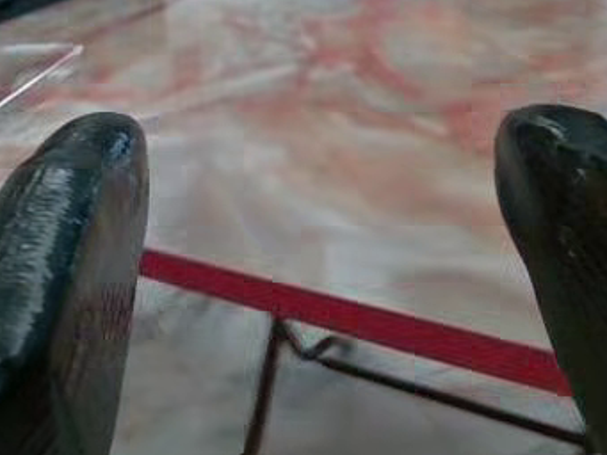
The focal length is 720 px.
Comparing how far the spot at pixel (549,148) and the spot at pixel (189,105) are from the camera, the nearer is the spot at pixel (549,148).
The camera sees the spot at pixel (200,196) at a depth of 343 millimetres.
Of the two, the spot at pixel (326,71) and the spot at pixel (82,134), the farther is the spot at pixel (326,71).
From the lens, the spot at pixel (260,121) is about 423 millimetres away.
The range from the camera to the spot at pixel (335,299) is 270 millimetres.
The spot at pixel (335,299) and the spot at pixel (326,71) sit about 261 millimetres from each other.
